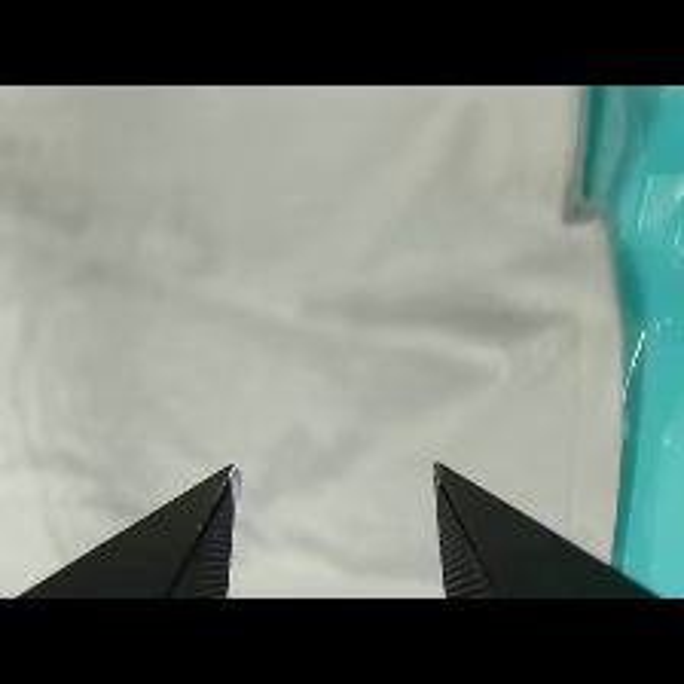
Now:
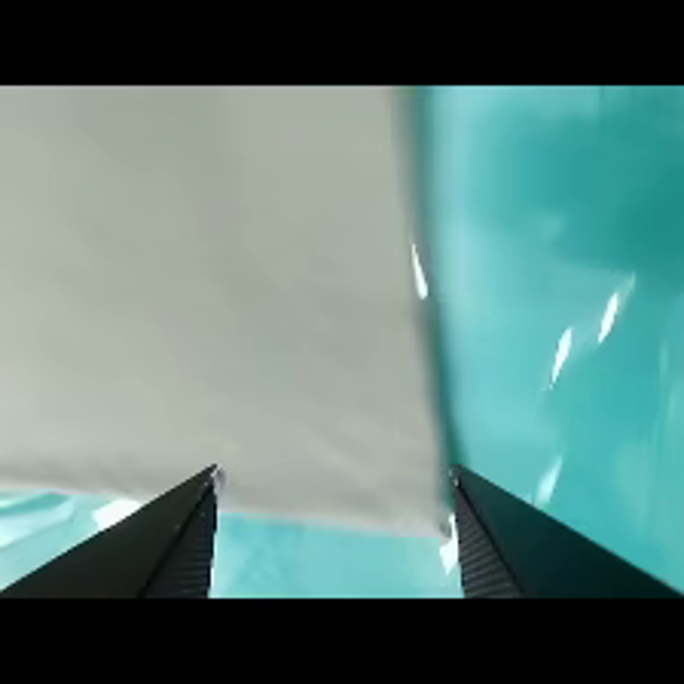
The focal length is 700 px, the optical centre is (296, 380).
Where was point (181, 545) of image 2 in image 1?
on the gripper
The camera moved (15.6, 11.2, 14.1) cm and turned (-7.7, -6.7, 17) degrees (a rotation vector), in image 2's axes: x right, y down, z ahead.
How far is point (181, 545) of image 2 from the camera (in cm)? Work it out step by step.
Same point in image 1: it moves with the camera, so can't triangulate
Estimated depth ≈ 13.8 cm
